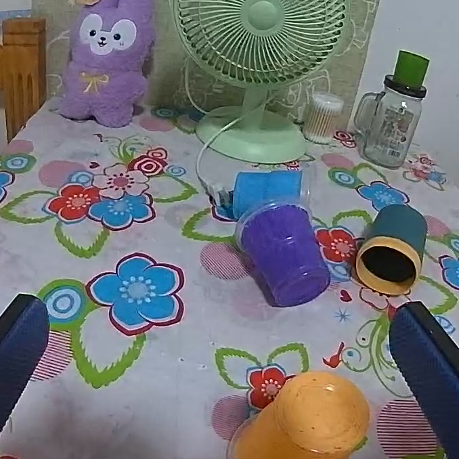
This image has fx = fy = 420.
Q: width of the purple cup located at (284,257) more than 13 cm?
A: No
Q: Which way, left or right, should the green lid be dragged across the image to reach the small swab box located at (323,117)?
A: Left
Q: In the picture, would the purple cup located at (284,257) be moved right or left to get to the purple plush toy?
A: Left
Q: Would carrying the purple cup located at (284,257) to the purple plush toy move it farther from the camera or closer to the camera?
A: Farther
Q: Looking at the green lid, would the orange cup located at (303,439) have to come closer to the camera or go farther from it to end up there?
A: Farther
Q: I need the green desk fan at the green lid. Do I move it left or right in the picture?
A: Right
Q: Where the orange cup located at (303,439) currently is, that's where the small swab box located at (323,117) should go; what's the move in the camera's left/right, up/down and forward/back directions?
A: Left 14 cm, down 23 cm, back 50 cm
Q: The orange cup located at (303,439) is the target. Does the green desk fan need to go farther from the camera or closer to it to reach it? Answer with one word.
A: Closer
